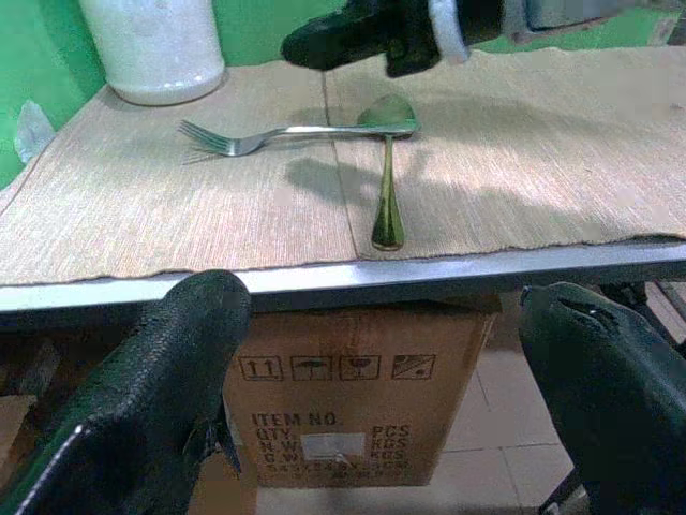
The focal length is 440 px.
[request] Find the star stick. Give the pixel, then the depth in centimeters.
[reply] I can't find the star stick in this picture.
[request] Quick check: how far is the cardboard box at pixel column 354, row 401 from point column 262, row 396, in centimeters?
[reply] about 12.1 cm
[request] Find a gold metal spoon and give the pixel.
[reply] column 386, row 167
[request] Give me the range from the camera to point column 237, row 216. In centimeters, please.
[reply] about 28.6 cm
